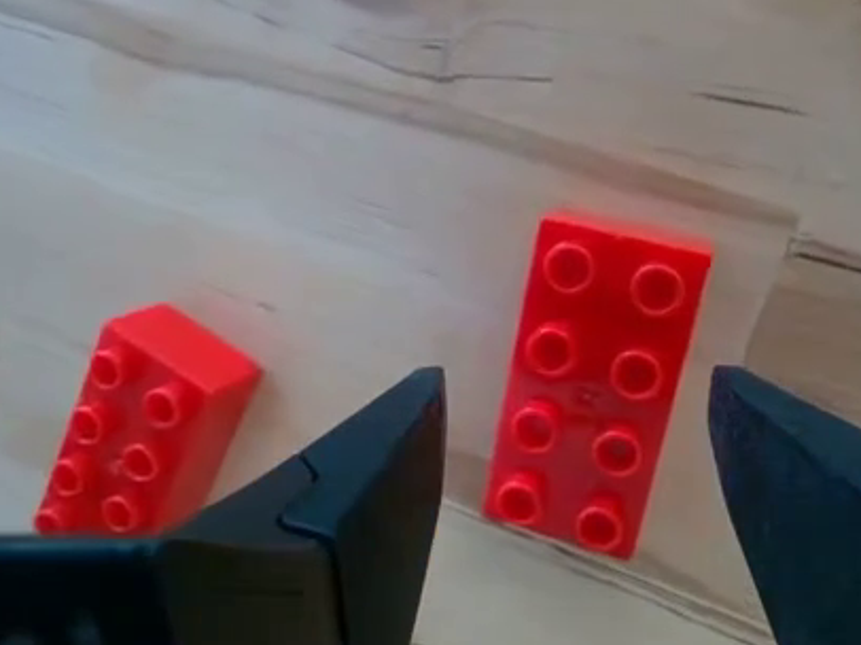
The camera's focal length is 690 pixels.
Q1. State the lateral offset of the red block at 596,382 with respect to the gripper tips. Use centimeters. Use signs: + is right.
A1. 0.4

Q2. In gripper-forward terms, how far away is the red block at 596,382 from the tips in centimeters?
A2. 1.8

